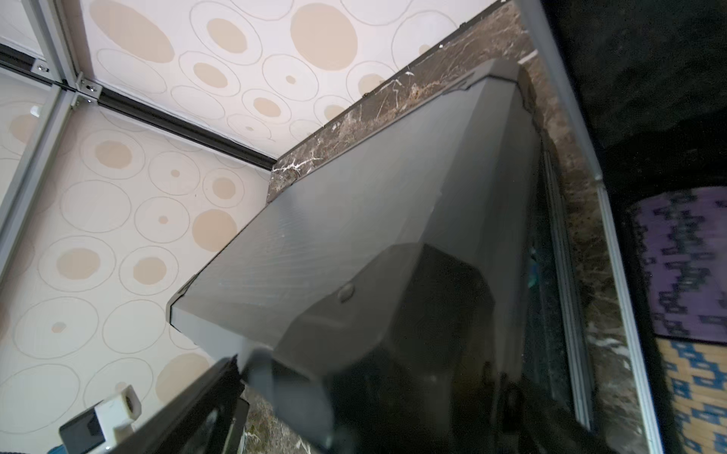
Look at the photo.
Which one is more in the foreground, point (x=621, y=117) or point (x=60, y=393)? -> Point (x=621, y=117)
Give the depth of point (x=205, y=190) relative to the camera. -> Roughly 67.5 centimetres
Which is farther out, point (x=595, y=426) or point (x=165, y=156)? -> Point (x=165, y=156)
Which is closer to the camera if you compare point (x=219, y=429) and point (x=207, y=169)? -> Point (x=219, y=429)
Can you measure point (x=219, y=429) to point (x=60, y=393)? -> Roughly 68.6 centimetres
